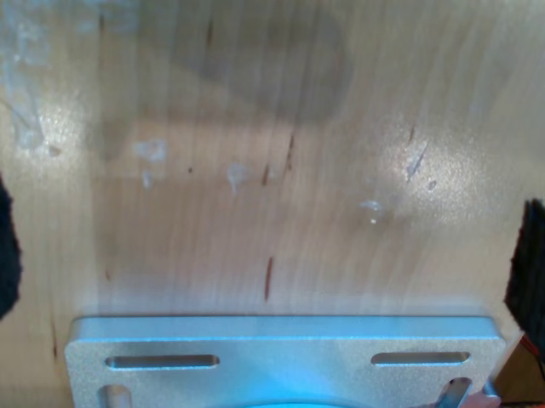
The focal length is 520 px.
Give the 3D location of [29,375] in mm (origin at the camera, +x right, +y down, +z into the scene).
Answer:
(-71, 49, 148)

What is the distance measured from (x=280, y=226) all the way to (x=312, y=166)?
0.02 meters

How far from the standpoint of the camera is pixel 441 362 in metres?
0.16

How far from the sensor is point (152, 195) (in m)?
0.12

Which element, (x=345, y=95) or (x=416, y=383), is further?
(x=416, y=383)

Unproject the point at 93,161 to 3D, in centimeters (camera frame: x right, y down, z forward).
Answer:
(-4.0, -0.9, 11.2)

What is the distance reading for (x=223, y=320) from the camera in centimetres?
14.2

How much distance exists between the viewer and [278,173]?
11.9cm

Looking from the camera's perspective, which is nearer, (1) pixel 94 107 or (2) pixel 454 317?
(1) pixel 94 107

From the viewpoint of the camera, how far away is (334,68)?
10.6 centimetres

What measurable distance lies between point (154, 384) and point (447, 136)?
102mm

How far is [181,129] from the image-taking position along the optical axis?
11.0 cm

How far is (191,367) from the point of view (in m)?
0.14

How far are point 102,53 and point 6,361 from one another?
3.72 inches

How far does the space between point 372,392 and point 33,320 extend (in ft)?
0.33

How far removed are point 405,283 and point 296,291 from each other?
30mm

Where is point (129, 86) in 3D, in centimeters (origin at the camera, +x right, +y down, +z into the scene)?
(-3.0, -2.3, 10.4)

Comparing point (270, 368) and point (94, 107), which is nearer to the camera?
point (94, 107)

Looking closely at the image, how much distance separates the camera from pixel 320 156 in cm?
11.8

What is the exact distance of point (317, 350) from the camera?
0.14 m
